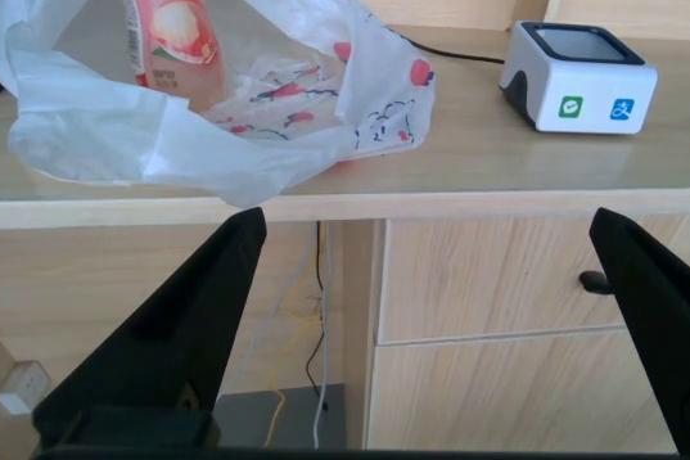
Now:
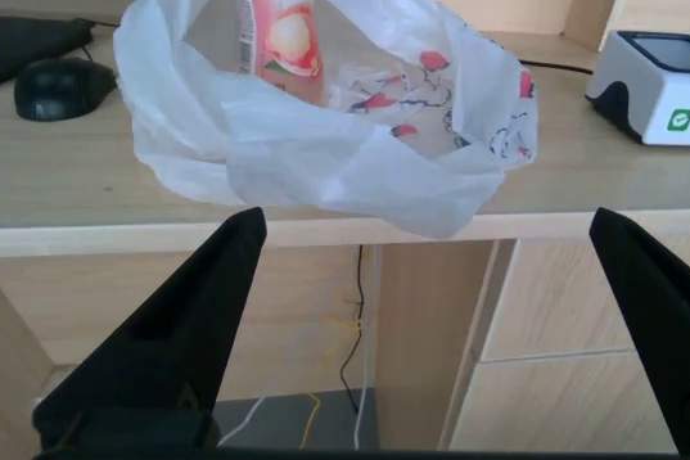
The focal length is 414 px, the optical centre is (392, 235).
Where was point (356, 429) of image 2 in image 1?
[315, 427]
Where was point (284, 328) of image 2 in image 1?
[244, 322]
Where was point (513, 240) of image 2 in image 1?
[383, 221]
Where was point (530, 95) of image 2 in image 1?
[426, 83]
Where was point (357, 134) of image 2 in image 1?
[154, 105]
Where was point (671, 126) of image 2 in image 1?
[562, 113]
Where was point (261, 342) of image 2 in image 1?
hidden
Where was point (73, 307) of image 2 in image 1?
[29, 300]
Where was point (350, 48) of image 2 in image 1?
[269, 39]
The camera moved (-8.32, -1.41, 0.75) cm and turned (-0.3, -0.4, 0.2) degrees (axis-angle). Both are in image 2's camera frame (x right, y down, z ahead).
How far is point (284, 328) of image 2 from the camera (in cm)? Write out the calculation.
Same point in image 1: (244, 322)
Lens distortion: small
Corrected for the turn = (244, 322) rotated by (0.3, 0.4, -0.2) degrees = (248, 320)
Parallax in x = 248 − 284 = -36 px
Pixels from centre = 248 − 392 = -144 px
Depth = (focal length × move right − pixels from centre × move ahead) / parallax = (414 × (-8.32) − (-144) × 0.75) / (-36) = (-3444.48 − (-108)) / (-36) = -3336.48 / (-36) = 92.7 cm
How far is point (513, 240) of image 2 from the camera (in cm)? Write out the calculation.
Same point in image 1: (383, 221)
Lens distortion: small
Corrected for the turn = (383, 221) rotated by (0.3, 0.4, -0.2) degrees = (386, 219)
Parallax in x = 386 − 513 = -127 px
Pixels from centre = 386 − 392 = -6 px
Depth = (focal length × move right − pixels from centre × move ahead) / parallax = (414 × (-8.32) − (-6) × 0.75) / (-127) = (-3444.48 − (-4.5)) / (-127) = -3439.98 / (-127) = 27.1 cm
